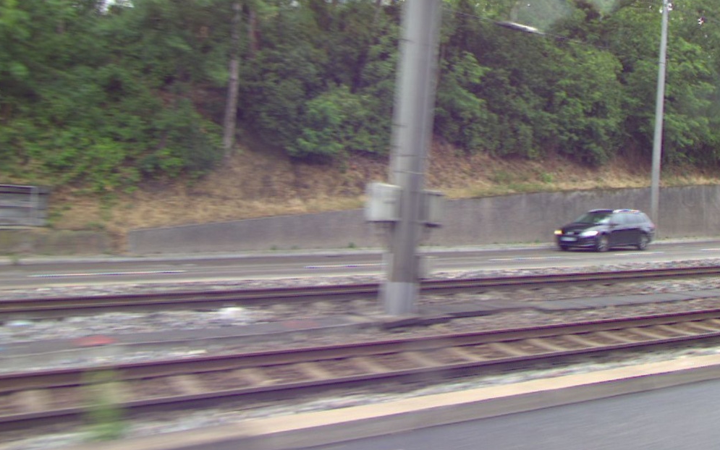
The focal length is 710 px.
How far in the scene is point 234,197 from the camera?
2130cm

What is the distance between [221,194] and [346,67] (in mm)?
7948

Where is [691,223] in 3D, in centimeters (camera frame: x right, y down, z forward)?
(1687, -8, 3590)

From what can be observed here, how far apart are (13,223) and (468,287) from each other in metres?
11.7

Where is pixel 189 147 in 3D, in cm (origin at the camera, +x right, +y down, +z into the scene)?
(-502, -218, 2107)

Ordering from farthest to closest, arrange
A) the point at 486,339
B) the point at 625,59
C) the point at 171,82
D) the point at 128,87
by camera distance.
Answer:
the point at 625,59 > the point at 128,87 > the point at 171,82 > the point at 486,339

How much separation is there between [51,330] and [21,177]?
1089 cm

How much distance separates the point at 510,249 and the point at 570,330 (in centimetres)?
1241

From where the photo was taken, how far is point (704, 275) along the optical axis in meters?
14.6

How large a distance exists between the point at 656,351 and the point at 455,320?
303cm

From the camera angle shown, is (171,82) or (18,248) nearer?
(18,248)

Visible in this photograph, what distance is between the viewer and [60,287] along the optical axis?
10695 mm

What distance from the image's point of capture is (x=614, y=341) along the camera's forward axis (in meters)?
7.89

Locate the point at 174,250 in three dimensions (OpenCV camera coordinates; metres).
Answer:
(-4.80, 0.64, 18.54)

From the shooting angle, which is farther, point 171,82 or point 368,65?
point 368,65

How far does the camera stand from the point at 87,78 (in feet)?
69.8

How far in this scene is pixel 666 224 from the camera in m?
34.0

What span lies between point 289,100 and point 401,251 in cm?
1383

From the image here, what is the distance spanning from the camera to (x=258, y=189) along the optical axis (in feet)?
72.3

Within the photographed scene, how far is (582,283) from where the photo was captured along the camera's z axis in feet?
41.2

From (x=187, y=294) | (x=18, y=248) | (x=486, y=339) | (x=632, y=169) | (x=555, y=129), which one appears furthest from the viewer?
(x=632, y=169)

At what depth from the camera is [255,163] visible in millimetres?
22811

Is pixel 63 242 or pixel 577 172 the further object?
pixel 577 172
